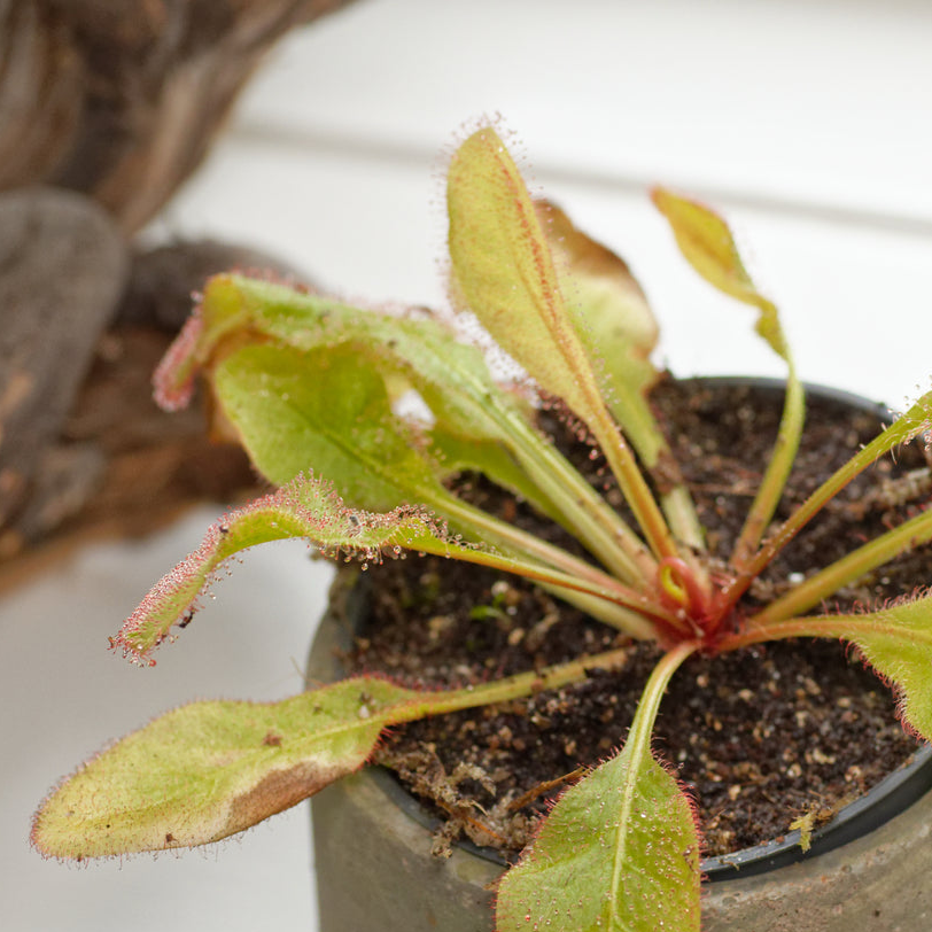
[INFO] approx. length of the sticky sundew leaf at pixel x=250, y=760: 75 mm
